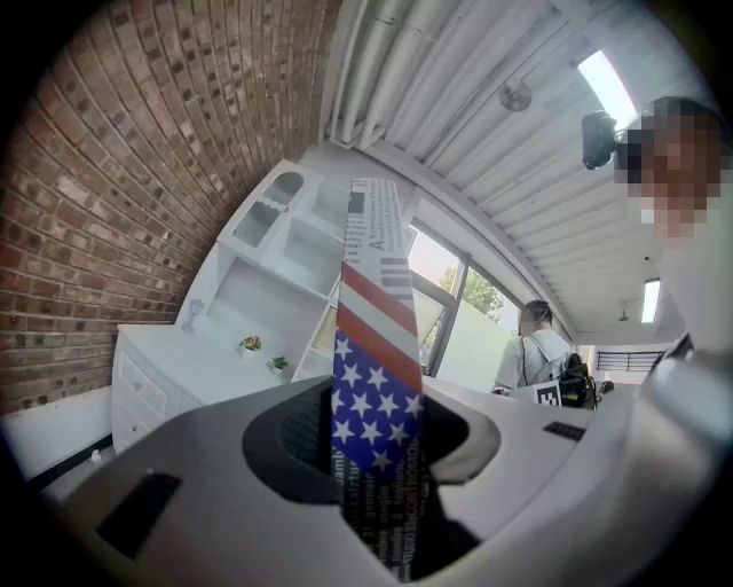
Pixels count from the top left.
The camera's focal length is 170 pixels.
> camera distance: the shelf seen at (x=286, y=252) less than the surface at (x=423, y=412)?
nope
> Which one is deeper in the image, the surface at (x=220, y=333) or the surface at (x=440, y=354)?
The surface at (x=440, y=354) sits farther back.
> Could you estimate how far the surface at (x=471, y=169) is from the camera, in cm?
About 130.3 cm from the camera.
> Work out how far the surface at (x=489, y=232) is from the camera's viewpoint. Give it in cm.
About 163.3 cm from the camera.
> the surface at (x=495, y=171) further than 300 cm from cam
nope
> What's the distance to the surface at (x=321, y=219) from the camera position, in cm?
114.6 cm, roughly.
